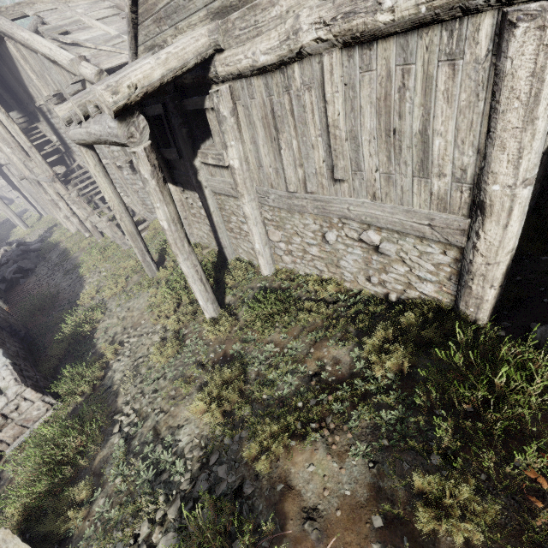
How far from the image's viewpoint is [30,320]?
11.9m

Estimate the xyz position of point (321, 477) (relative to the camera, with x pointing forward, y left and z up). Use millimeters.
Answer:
(3275, -568, -2431)

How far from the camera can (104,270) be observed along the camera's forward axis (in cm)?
1273

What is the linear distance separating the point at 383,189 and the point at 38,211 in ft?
111

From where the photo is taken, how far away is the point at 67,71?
10633mm

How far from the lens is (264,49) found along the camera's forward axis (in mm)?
4164

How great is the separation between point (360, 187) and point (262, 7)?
9.73 feet

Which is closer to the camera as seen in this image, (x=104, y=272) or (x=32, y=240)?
(x=104, y=272)

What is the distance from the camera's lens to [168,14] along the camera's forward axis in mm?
5473

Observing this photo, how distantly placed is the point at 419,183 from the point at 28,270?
21.8 meters

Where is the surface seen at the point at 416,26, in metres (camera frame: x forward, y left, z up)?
(2.84, -1.48, 2.56)

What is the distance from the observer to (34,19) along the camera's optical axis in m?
13.8

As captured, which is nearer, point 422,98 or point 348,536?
point 348,536

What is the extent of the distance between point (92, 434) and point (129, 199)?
1276 centimetres

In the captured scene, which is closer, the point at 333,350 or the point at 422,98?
the point at 422,98

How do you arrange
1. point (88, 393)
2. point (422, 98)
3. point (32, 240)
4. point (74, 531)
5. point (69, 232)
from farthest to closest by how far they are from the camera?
point (32, 240) → point (69, 232) → point (88, 393) → point (74, 531) → point (422, 98)

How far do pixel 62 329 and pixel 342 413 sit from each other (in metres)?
11.4

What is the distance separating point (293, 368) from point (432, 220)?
10.7 feet

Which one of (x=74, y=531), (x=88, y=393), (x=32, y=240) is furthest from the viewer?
(x=32, y=240)

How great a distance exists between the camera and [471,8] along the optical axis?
8.20 feet

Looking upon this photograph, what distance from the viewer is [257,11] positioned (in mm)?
4066

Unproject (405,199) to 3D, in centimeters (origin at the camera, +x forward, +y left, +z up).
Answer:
(397, -191, 109)

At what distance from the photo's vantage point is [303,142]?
15.3 feet
